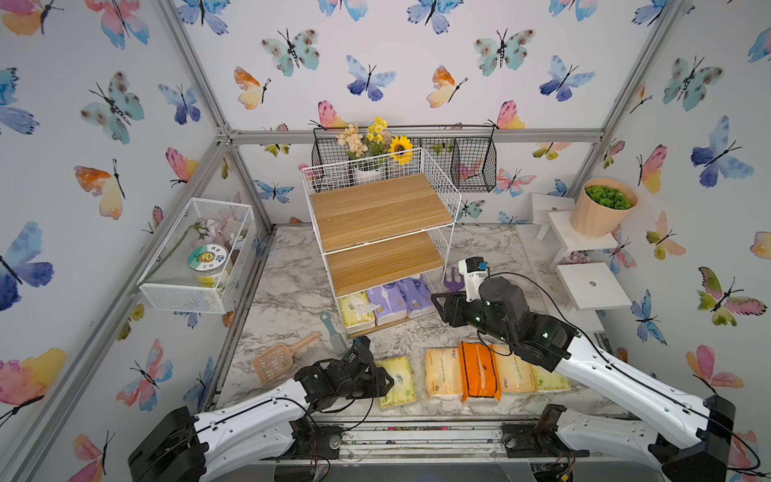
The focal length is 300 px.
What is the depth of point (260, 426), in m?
0.499
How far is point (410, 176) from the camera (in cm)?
77.8
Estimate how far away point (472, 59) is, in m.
0.811
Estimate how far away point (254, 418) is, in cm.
49.4
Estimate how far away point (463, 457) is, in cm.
73.8
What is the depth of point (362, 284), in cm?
76.3
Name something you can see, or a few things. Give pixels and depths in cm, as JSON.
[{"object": "yellow tissue pack bottom shelf", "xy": [357, 309], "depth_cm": 90.9}, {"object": "pink pot with green plant", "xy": [601, 207], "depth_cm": 79.0}, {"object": "aluminium base rail", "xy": [482, 444], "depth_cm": 75.9}, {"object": "artificial pink rose stem", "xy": [229, 231], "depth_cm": 80.0}, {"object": "white wire three-tier shelf", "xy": [386, 220], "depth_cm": 66.9}, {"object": "pink plastic scoop", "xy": [278, 361], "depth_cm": 88.8}]
